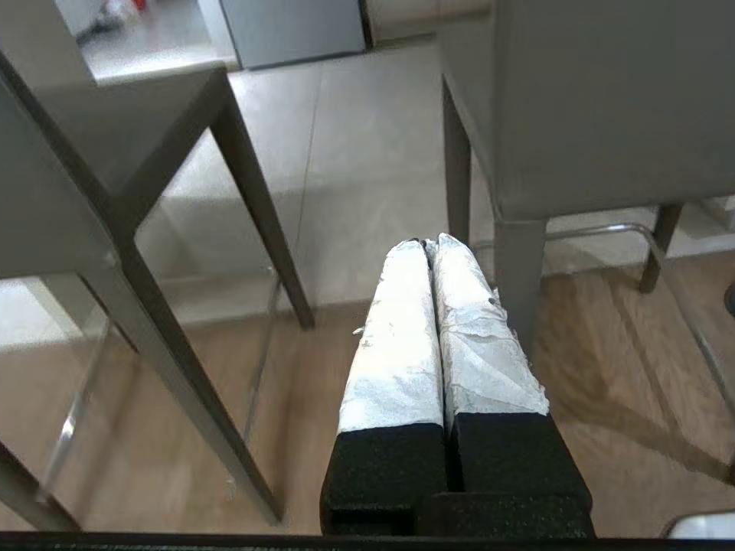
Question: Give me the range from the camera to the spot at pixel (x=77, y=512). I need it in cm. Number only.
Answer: 86

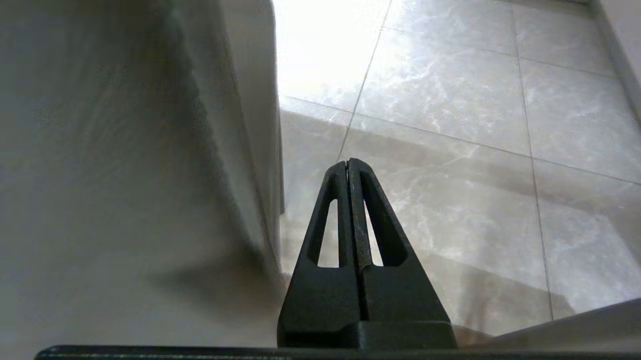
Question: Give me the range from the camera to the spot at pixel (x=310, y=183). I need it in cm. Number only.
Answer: 91

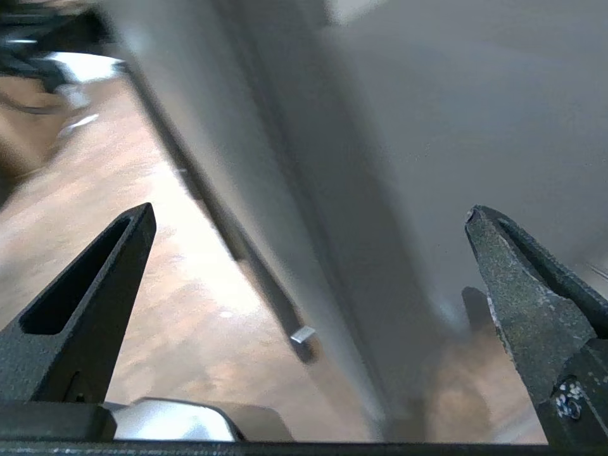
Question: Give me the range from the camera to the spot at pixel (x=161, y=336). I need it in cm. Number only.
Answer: 97

